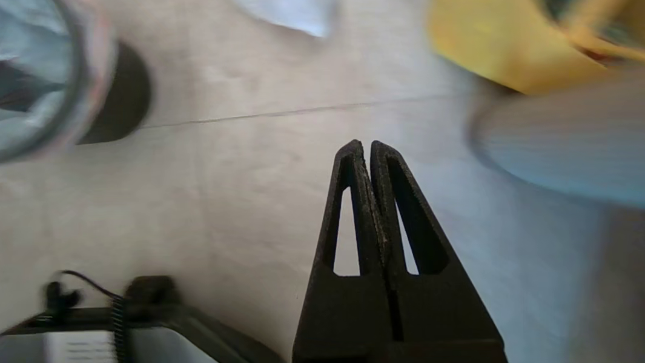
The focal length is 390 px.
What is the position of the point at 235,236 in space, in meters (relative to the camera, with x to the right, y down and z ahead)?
(-0.167, 0.104, 0.762)

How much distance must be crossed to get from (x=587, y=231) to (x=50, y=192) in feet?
3.42

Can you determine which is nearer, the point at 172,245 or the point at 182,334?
the point at 182,334

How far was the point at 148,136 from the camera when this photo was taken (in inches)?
29.64

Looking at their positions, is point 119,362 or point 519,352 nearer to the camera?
point 119,362

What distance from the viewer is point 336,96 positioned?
73.9cm

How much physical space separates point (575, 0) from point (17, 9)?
71.1cm

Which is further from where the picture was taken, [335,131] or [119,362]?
[335,131]

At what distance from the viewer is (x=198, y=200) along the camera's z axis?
759mm

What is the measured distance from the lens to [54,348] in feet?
1.70

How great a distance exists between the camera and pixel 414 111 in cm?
73.7

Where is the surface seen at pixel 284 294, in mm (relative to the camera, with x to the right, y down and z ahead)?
(-72, 220, 767)

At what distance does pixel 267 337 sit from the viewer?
77.3 centimetres

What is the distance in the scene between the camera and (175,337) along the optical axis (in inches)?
20.56

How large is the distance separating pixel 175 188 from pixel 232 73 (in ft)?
0.81

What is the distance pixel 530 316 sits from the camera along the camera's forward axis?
750mm

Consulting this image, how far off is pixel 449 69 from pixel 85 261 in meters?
0.79

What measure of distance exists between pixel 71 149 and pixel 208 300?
1.276ft

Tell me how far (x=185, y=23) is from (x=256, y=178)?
32.4cm

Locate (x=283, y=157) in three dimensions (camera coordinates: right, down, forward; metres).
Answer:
(-0.073, -0.047, 0.749)

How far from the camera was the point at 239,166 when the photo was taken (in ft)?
2.47
